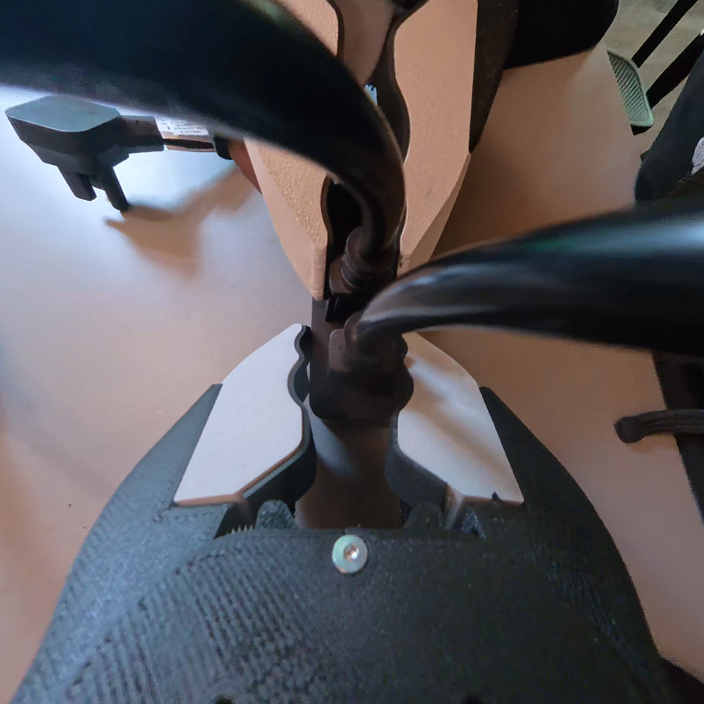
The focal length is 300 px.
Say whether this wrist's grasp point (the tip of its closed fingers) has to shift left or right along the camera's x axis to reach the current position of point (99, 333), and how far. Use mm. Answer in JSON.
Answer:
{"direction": "left", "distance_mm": 126}

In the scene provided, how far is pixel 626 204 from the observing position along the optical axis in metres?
0.196

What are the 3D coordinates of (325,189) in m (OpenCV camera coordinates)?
(-0.009, -0.052, 0.094)

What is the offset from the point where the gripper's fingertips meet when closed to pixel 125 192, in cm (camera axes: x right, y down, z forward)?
(-12.8, -8.2, 2.4)

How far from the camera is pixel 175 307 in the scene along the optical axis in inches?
6.09

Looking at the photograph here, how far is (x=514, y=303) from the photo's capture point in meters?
0.037

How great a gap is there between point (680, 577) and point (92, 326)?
12.34 inches

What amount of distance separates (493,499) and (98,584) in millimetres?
74

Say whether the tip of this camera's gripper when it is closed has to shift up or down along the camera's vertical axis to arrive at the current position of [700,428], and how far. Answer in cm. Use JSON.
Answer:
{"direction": "down", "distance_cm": 4.8}

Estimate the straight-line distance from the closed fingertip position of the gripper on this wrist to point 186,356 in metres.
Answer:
0.084

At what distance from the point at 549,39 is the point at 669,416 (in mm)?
265

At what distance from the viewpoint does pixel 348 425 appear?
147 millimetres

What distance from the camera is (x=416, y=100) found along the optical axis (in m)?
0.093

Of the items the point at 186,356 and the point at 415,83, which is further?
the point at 186,356

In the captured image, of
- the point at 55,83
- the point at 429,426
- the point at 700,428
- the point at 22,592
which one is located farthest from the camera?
the point at 700,428

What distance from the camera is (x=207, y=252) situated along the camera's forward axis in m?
0.164

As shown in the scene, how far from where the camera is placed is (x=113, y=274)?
156mm

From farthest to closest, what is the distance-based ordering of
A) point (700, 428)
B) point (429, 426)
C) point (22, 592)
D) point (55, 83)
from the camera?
point (700, 428), point (22, 592), point (429, 426), point (55, 83)

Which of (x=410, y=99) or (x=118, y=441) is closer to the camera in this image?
(x=410, y=99)

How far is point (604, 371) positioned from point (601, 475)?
0.184 feet

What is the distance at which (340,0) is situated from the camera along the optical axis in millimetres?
98

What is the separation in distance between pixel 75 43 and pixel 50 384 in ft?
0.563

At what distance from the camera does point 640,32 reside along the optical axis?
1.400 meters

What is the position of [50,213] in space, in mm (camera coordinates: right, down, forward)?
(-165, -75, 161)

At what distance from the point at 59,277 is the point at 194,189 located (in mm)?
84

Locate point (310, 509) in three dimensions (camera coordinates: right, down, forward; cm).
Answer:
(-1.9, 7.3, 13.7)
